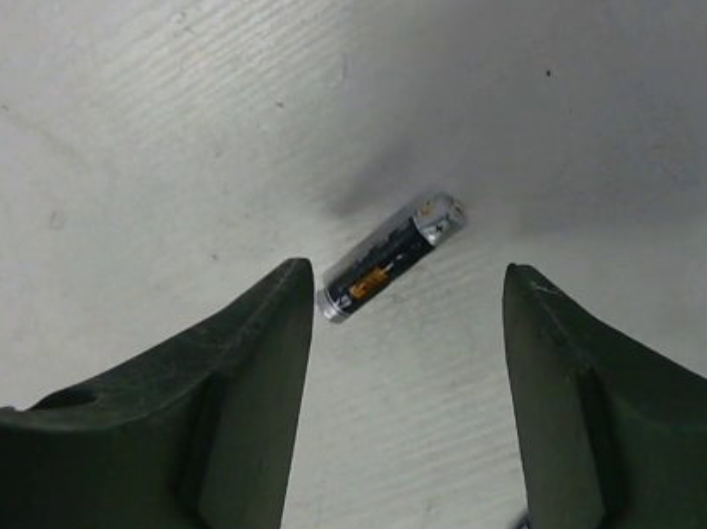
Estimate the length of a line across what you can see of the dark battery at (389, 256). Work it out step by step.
True size ≈ 1.2 cm
Edge pixels: (372, 234), (403, 273)
Apparent size = √((403 - 372)² + (273 - 234)²) = 50 px
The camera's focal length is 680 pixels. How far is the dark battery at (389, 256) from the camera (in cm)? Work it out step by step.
Distance from the camera = focal length × true size / apparent size = 680 × 1.2 / 50 = 16.3 cm
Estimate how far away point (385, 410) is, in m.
0.186
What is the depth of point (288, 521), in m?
0.206
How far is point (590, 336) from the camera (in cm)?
9.8
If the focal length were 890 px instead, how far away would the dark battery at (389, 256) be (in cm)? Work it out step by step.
Distance from the camera = focal length × true size / apparent size = 890 × 1.2 / 50 = 21.4 cm
